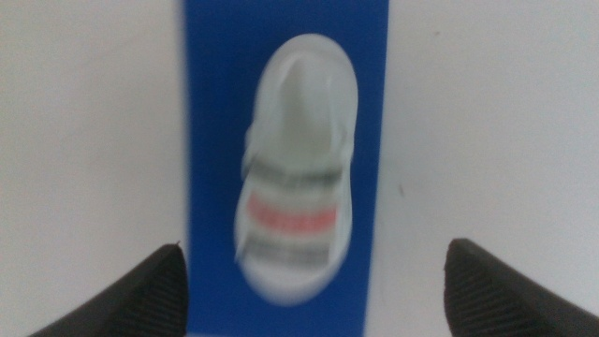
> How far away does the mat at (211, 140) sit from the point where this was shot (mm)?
It's 219 millimetres away.
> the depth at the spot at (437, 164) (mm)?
It's roughly 215 millimetres from the lens.
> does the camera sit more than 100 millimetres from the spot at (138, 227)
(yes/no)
yes
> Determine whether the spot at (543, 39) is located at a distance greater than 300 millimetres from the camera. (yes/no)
no
